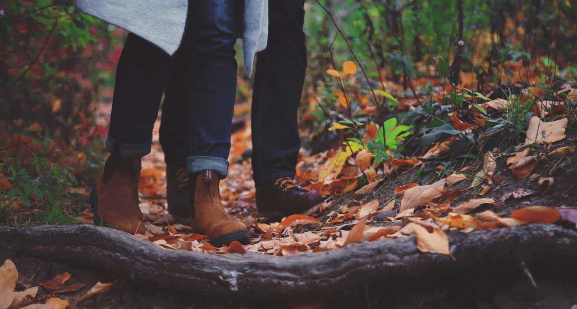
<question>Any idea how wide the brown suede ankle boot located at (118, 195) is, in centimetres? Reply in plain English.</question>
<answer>About 11 centimeters, judging by the image.</answer>
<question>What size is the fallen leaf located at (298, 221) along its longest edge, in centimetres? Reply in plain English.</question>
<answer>I'd put the fallen leaf located at (298, 221) at 10 centimeters.</answer>
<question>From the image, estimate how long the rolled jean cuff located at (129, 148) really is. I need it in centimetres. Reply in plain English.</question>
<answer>Approximately 10 centimeters.</answer>
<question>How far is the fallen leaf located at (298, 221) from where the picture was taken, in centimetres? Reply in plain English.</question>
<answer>The depth is 152 centimeters.</answer>
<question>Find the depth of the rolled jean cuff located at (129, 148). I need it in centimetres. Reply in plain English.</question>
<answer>138 centimeters from the camera.</answer>
